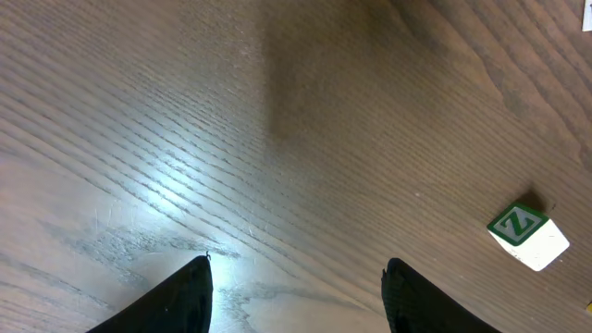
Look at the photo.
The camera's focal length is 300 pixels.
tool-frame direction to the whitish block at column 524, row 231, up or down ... Down
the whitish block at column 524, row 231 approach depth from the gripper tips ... 10 cm
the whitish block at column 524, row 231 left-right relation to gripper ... Right
